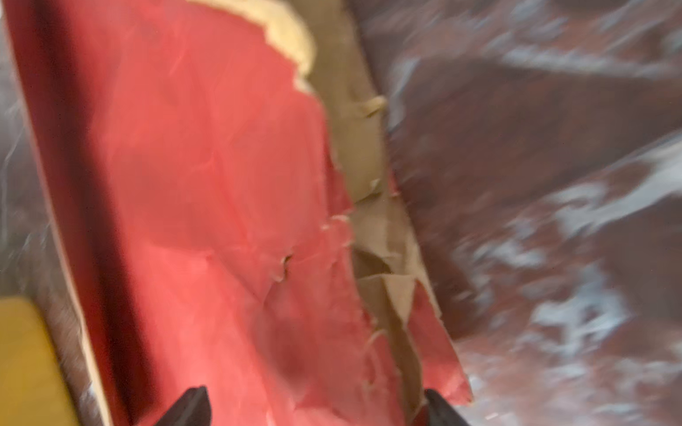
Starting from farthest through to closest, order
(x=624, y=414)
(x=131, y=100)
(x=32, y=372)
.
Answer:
1. (x=32, y=372)
2. (x=131, y=100)
3. (x=624, y=414)

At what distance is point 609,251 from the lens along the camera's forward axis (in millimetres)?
117

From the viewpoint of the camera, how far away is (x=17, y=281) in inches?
11.25

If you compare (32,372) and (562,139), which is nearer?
(562,139)

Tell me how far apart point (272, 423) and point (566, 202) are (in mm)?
149

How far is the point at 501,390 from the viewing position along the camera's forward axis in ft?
0.418

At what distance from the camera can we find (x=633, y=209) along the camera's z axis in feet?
0.377

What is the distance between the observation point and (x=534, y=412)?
0.124 meters

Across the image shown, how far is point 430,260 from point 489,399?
5.9 centimetres

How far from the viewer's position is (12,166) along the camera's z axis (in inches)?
11.16

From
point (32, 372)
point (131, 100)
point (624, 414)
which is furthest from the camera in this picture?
point (32, 372)

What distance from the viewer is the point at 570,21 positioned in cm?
12.1

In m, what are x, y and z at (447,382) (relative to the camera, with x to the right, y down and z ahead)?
(0.041, 0.062, 0.118)

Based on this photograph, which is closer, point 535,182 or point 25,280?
point 535,182

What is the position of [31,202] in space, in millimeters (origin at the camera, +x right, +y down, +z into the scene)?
(-317, -11, 270)

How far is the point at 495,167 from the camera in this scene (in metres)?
0.129

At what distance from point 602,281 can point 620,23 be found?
0.084 meters

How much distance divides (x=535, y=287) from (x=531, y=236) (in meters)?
0.019

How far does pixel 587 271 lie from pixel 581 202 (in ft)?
0.078

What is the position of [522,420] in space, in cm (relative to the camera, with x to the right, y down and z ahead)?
(7.3, 7.9, 12.5)

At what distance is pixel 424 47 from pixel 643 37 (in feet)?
0.230

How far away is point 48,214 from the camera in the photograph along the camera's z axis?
0.258 m

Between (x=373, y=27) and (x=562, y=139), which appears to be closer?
(x=562, y=139)
